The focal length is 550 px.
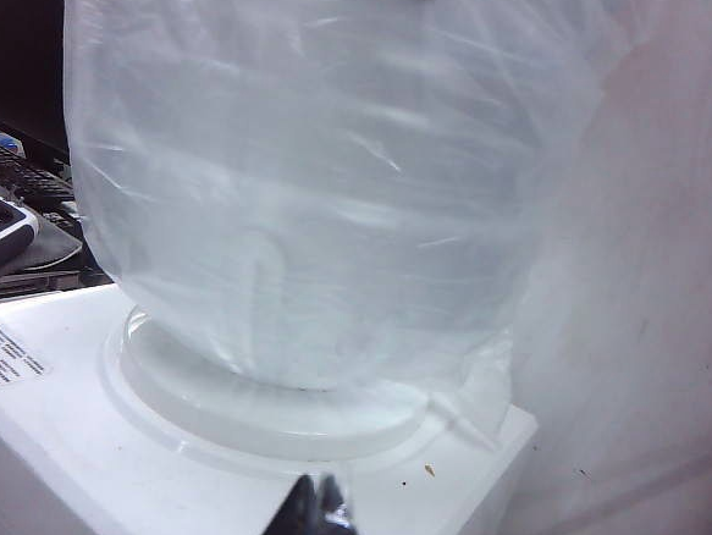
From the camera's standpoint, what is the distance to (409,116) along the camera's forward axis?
0.200 m

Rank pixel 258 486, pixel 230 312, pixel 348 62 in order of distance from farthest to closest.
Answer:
1. pixel 258 486
2. pixel 230 312
3. pixel 348 62

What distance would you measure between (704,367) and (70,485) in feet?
1.227

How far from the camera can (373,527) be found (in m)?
0.254

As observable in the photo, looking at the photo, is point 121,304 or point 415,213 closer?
point 415,213

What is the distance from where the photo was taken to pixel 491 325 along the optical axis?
0.909 feet

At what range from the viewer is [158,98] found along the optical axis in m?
0.211

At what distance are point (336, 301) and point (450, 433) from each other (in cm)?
15.7

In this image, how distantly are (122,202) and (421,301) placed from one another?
0.129m

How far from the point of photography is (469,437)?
0.344 metres

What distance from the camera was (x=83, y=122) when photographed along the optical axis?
228mm

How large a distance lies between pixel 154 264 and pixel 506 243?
0.495 feet

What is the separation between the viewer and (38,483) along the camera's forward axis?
24.0 cm

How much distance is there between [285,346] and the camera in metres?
0.245

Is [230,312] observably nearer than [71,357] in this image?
Yes

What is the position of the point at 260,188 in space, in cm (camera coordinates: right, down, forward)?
(-3.6, -3.0, 20.9)

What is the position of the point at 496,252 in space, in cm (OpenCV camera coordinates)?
(6.2, -0.7, 24.4)

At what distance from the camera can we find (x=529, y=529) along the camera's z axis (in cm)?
44.7

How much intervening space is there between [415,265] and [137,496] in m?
0.152

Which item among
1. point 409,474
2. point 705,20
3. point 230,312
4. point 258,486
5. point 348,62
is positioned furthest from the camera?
point 705,20

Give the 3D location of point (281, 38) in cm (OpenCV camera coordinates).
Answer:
(-2.6, -7.9, 19.2)

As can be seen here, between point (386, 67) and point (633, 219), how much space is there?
0.866ft

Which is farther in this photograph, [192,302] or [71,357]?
[71,357]
